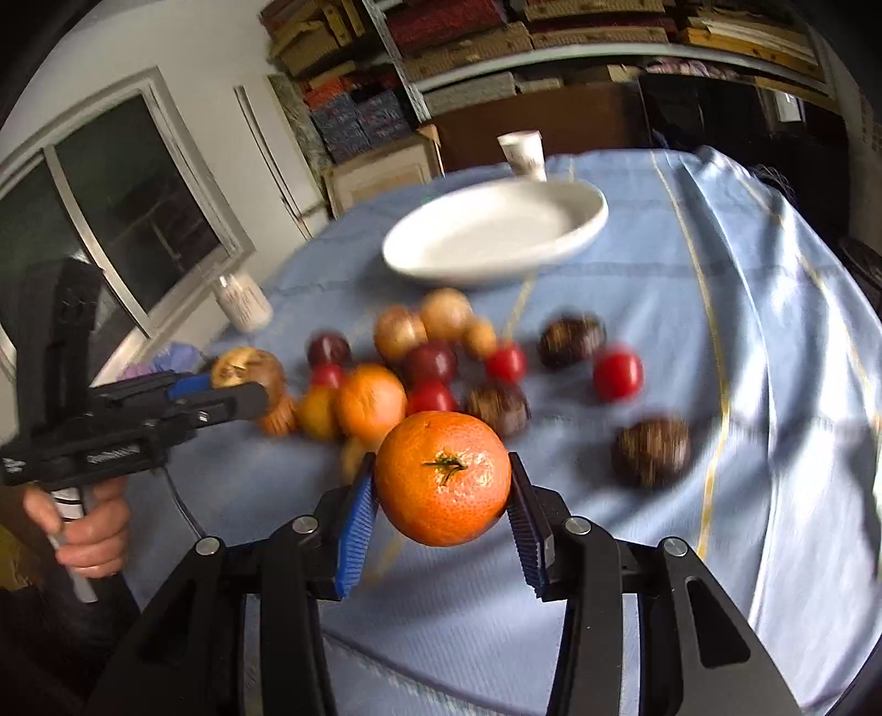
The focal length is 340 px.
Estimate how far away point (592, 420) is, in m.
0.180
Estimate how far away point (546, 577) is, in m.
0.063
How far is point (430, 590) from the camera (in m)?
0.136
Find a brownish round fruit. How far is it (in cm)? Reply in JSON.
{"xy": [445, 312], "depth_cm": 25.5}
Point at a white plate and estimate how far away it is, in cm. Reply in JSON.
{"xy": [488, 232], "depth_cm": 38.0}
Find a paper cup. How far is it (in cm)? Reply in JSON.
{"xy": [522, 147], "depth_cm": 44.9}
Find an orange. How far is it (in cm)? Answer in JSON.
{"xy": [442, 473], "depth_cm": 9.5}
